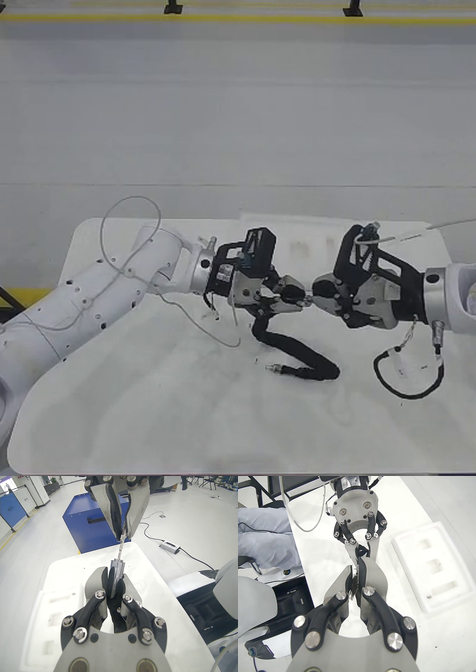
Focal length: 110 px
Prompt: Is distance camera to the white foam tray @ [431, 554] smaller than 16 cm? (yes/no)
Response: No

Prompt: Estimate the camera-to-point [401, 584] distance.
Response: 42.6 cm

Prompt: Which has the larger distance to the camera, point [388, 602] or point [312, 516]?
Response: Point [312, 516]

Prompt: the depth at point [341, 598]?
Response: 8.3 cm

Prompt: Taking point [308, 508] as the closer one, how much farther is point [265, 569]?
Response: 33.7 cm

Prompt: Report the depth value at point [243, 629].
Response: 31.2 cm

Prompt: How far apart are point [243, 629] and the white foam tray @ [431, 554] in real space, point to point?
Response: 67.4 cm

